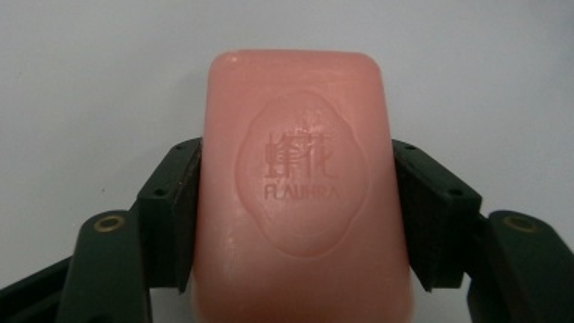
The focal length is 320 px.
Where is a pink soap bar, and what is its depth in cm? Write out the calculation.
Pixel: (302, 251)
Opposite edges: (201, 186), (395, 186)
Size in pixels = 395 - 201 = 194 px
Real size ≈ 4.5 cm
Depth = focal length · real size / size in pixels = 320 · 4.5 / 194 = 7.4 cm
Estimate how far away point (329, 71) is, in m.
0.081
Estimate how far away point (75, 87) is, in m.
0.121
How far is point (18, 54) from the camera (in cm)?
12.7
